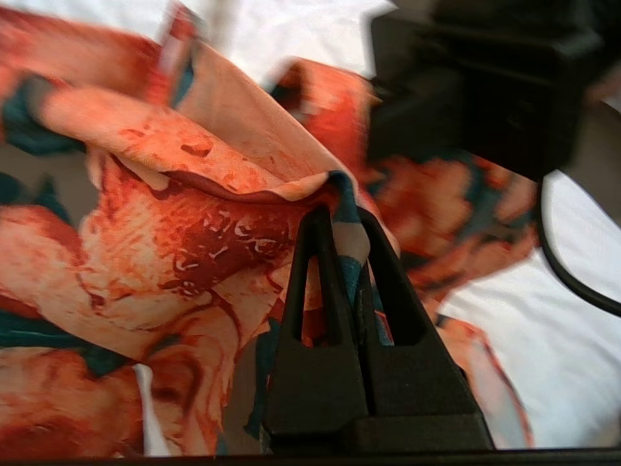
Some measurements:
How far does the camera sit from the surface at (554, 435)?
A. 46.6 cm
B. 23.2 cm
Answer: A
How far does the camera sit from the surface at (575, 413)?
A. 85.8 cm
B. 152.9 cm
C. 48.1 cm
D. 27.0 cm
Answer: C
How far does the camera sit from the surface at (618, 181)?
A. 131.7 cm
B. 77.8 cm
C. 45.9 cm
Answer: A
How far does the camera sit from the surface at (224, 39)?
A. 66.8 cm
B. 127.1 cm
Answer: A
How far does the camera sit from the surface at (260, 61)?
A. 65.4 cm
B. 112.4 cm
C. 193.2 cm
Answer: A
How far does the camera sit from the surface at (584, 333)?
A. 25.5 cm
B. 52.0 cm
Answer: B
